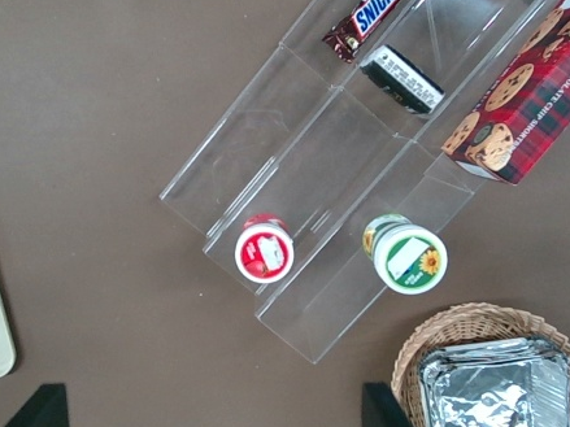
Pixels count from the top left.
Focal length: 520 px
> what is distance of the surface at (x=287, y=279) to the camera
In m, please. Format: JSON
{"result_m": 0.583}
> Now find how far the surface at (x=534, y=348) is from the surface at (x=565, y=296). In m, please. Format: JSON
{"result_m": 0.092}
> If you measured straight from the surface at (x=287, y=279) to the surface at (x=264, y=323) with a ruler, what would you get (m)? Format: JSON
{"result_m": 0.076}
> depth of the surface at (x=303, y=195)
In m, please. Format: JSON
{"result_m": 0.625}
> Compute the depth of the surface at (x=534, y=348) in camera coordinates. In m, please. Format: JSON
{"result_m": 0.610}
> What's the spatial distance between the surface at (x=244, y=388) and the surface at (x=330, y=210) (m)? Format: JSON
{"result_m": 0.259}
